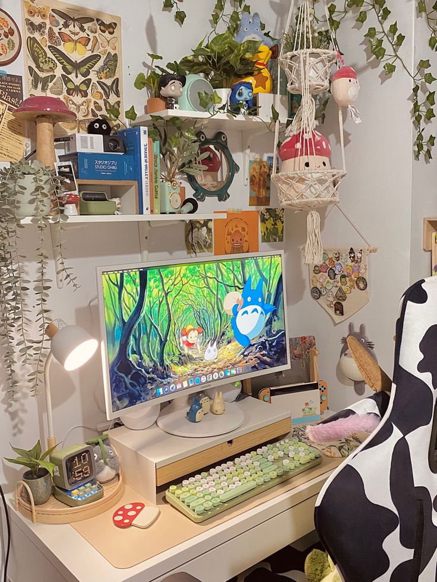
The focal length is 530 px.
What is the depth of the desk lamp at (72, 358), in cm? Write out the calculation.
Opposite edges: (56, 322), (51, 448)
Real size ≈ 31.0 cm
Apparent size = sqrt((56 - 51)^2 + (448 - 322)^2) = 126 px
Depth = focal length * real size / apparent size = 530 * 31.0 / 126 = 130.4 cm
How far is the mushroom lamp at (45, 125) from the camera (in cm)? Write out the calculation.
Opposite edges: (62, 100), (36, 159)
Real size ≈ 16.3 cm
Apparent size = sqrt((62 - 36)^2 + (159 - 100)^2) = 64 px
Depth = focal length * real size / apparent size = 530 * 16.3 / 64 = 135.0 cm
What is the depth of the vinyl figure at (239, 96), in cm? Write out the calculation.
Opposite edges: (241, 81), (241, 109)
Real size ≈ 9.3 cm
Apparent size = 109 - 81 = 28 px
Depth = focal length * real size / apparent size = 530 * 9.3 / 28 = 176.0 cm
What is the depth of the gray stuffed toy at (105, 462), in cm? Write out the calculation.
Opposite edges: (99, 436), (110, 481)
Real size ≈ 12.4 cm
Apparent size = sqrt((110 - 99)^2 + (481 - 436)^2) = 46 px
Depth = focal length * real size / apparent size = 530 * 12.4 / 46 = 142.9 cm
